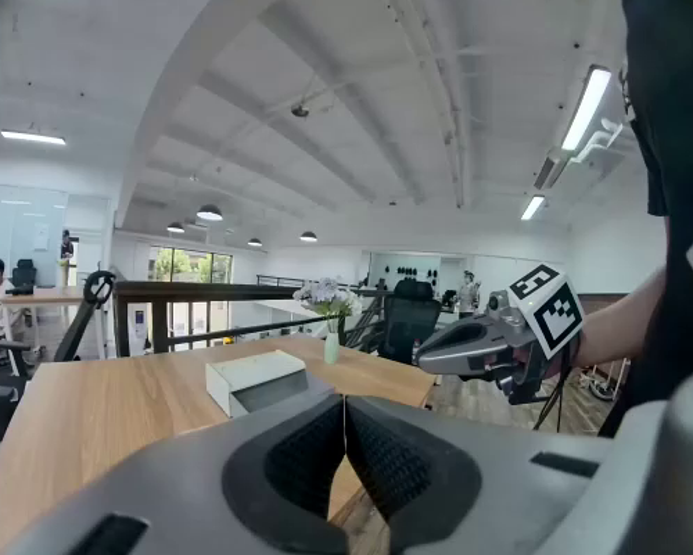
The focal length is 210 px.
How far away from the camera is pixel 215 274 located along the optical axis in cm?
569.1

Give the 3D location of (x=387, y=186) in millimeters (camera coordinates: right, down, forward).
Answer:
(998, -2242, 4932)

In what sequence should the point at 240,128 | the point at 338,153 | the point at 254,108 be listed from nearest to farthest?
the point at 254,108 → the point at 240,128 → the point at 338,153

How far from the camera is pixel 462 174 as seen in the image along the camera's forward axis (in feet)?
11.484

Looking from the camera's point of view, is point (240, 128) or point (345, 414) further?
point (240, 128)

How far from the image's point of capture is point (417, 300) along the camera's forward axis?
1.831 metres

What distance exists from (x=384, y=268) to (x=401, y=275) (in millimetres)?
517

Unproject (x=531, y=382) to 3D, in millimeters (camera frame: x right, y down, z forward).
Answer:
(211, 115, 175)

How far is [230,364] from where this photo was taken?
50.6 cm

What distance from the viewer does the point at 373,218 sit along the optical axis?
19.959 ft

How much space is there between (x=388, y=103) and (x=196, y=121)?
9.955 feet

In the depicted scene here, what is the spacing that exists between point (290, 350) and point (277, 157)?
14.049 ft

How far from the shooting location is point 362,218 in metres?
6.196

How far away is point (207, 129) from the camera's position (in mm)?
2841

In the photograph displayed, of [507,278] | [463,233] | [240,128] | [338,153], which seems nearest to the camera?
[240,128]

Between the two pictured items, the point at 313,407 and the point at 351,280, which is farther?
the point at 351,280

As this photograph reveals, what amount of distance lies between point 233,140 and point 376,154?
2.675m

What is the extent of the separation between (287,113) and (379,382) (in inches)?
147.68

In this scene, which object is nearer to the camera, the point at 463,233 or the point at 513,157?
the point at 513,157

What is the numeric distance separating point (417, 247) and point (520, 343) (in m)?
5.732

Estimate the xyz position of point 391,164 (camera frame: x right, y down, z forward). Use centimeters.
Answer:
(86.3, -219.2, 378.1)

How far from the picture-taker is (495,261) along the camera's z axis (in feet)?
15.391

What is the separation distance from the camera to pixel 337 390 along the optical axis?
1.910ft
